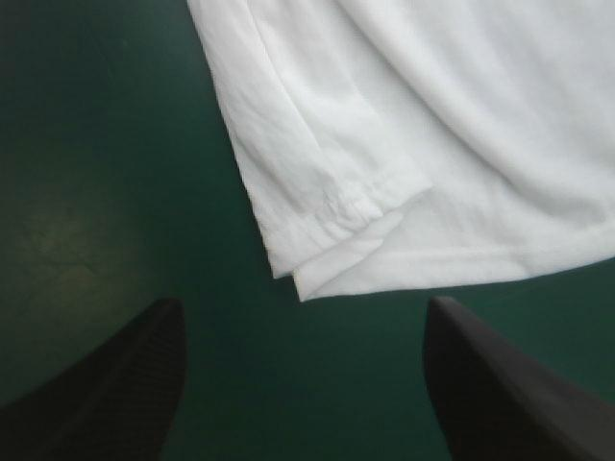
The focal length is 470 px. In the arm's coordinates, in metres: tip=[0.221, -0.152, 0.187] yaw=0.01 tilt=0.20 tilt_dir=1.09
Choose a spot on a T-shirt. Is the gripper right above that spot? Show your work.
T-shirt: at (424, 143)
Going straight down, the gripper lands at: (285, 235)
Offset right in the picture ≈ 0.066 m
Offset up in the picture ≈ 0.039 m
Picture right, in the arm's axes = (cos(yaw), sin(yaw)) = (cos(0.01), sin(0.01)) = (1.000, 0.010)
Picture up, in the arm's axes = (-sin(yaw), cos(yaw)) = (-0.010, 1.000)
Move = offset right · picture right + offset up · picture up = 0.066 · (1.000, 0.010) + 0.039 · (-0.010, 1.000) = (0.066, 0.040) m
Goal = tip + move = (0.221, -0.152) + (0.066, 0.040) = (0.287, -0.112) m
Length of the move = √(0.066² + 0.040²) = 0.077 m
Lined up (within 0.02 m)? 0.077 ≥ 0.02, so no
